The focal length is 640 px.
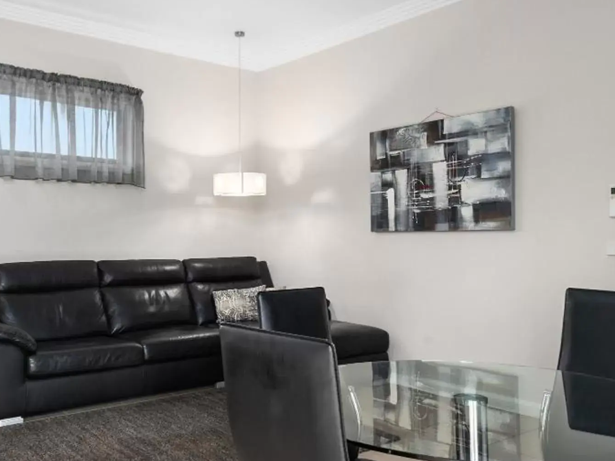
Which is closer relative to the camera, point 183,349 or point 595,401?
point 595,401

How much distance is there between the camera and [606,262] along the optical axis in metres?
3.81

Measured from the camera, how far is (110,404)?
14.2 feet

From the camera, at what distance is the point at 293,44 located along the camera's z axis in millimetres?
5827

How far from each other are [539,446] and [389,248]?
3387mm

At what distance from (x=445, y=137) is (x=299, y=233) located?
5.78 feet

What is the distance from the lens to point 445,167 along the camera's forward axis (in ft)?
15.2

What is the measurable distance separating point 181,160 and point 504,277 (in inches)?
118

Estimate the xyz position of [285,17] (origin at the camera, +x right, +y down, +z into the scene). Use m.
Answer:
(-0.19, -1.70, 5.14)

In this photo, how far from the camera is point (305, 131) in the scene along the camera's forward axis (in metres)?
5.79

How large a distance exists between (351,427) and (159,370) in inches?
115

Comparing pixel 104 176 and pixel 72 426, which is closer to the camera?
pixel 72 426

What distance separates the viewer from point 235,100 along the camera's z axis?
20.3 feet

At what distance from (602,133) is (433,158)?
3.84ft

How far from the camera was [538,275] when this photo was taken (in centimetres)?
412

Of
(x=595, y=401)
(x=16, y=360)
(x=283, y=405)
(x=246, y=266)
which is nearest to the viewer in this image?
(x=283, y=405)

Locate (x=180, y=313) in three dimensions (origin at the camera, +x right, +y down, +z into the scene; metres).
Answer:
(-1.04, 0.67, 5.13)

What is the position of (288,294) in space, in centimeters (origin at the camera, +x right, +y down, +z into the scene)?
(-9, 28, 283)

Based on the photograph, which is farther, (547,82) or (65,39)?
(65,39)

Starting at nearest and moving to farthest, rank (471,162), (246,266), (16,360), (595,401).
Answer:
1. (595,401)
2. (16,360)
3. (471,162)
4. (246,266)

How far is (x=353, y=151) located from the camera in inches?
211

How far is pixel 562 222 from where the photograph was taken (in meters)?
4.02

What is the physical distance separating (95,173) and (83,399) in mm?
1880
